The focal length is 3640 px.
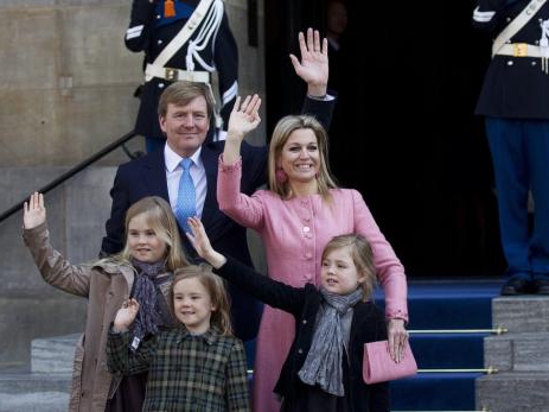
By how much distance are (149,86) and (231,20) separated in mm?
2196

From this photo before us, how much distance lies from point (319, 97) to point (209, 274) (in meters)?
1.09

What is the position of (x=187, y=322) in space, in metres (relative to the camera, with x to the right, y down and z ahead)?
(-0.32, 0.43, 13.44)

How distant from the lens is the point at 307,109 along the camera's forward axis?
46.9 ft

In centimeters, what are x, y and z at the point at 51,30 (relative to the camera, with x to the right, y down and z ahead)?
(-131, -103, 2146)

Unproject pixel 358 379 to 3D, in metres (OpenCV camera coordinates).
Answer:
(0.31, 0.64, 13.50)

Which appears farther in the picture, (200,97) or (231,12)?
(231,12)

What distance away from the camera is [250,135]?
21877 millimetres

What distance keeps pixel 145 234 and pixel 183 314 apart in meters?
0.40

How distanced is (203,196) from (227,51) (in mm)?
5566

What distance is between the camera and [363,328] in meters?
13.5

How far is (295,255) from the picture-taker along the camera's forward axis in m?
13.8

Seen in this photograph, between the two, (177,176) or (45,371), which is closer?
(177,176)

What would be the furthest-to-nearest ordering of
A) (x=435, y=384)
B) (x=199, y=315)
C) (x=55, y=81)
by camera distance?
(x=55, y=81)
(x=435, y=384)
(x=199, y=315)

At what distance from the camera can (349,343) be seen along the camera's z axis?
13514 mm

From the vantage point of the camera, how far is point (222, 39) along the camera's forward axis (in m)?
19.8

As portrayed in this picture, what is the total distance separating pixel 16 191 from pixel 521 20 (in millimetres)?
4019

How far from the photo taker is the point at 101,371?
1369 cm

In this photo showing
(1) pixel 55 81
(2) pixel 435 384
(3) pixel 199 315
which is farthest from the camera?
(1) pixel 55 81

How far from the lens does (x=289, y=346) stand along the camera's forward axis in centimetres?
1384

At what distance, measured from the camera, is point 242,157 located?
14455mm

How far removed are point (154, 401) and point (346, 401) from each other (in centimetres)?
72
